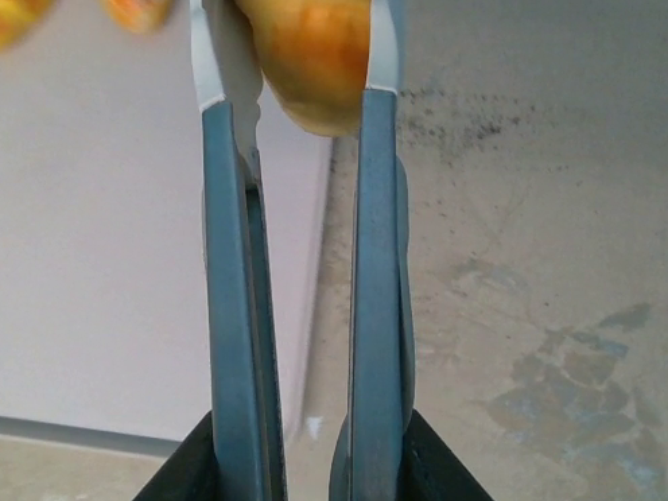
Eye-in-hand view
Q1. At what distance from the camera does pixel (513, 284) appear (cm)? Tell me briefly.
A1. Pixel (513, 284) has a depth from the camera of 33.1 centimeters.

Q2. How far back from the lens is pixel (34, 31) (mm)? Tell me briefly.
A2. In camera coordinates, pixel (34, 31) has a depth of 362 millimeters.

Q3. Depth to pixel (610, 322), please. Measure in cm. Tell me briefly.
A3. Seen from the camera, pixel (610, 322) lies at a depth of 32.6 centimeters.

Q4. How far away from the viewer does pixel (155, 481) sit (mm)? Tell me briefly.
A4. Seen from the camera, pixel (155, 481) lies at a depth of 66 millimeters.

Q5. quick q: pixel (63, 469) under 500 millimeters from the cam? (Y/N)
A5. Y

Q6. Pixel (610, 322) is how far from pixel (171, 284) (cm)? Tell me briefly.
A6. distance from pixel (171, 284) to pixel (610, 322) is roughly 27.0 centimeters

